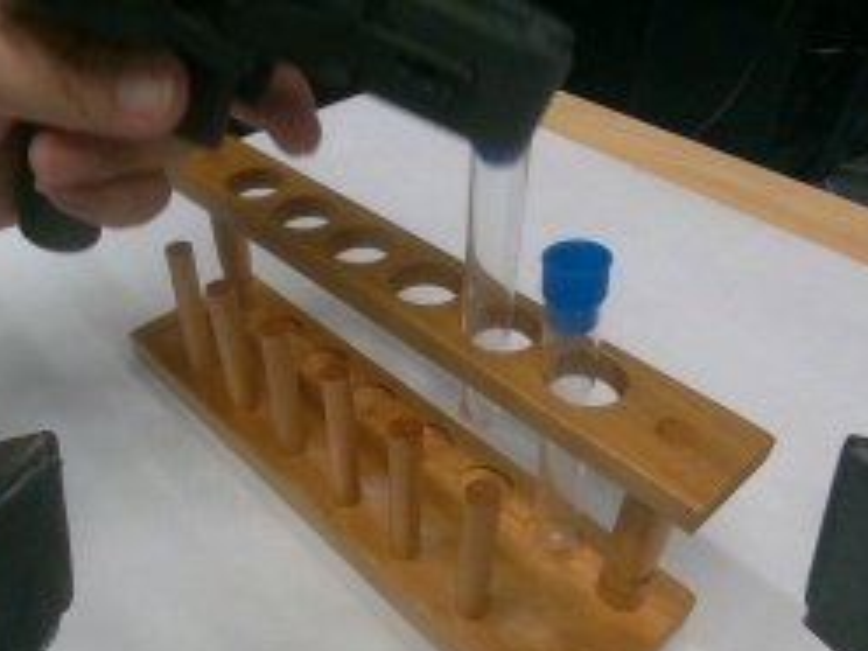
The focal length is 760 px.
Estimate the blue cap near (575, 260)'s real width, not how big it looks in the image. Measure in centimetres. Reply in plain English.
To grasp the blue cap near (575, 260), the gripper must open about 1.4 centimetres.

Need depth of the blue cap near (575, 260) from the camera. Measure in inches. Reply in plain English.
Measured from the camera, the blue cap near (575, 260) is 7.1 inches away.

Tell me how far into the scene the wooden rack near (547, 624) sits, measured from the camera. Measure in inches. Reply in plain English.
From the viewpoint of this photo, the wooden rack near (547, 624) is 9.0 inches away.

